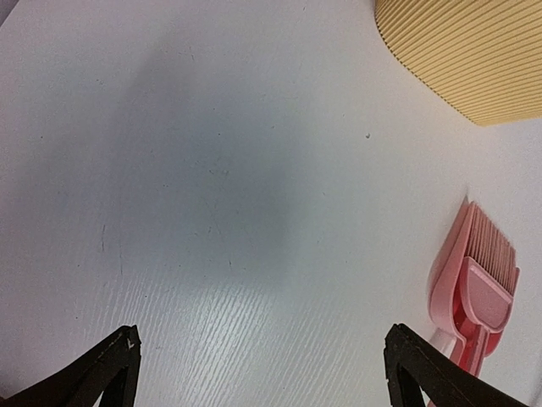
The distance from the table located at column 212, row 170 to point column 487, row 105 is 25.7 cm.
The segment joining point column 127, row 268 and point column 80, row 203 has a length of 5.5 cm.
Point column 487, row 105 appears at a camera distance of 20.7 cm.
